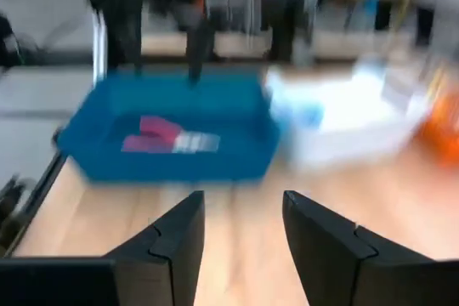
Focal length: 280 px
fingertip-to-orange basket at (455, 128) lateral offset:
right: 319 mm
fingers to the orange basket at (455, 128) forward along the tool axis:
272 mm
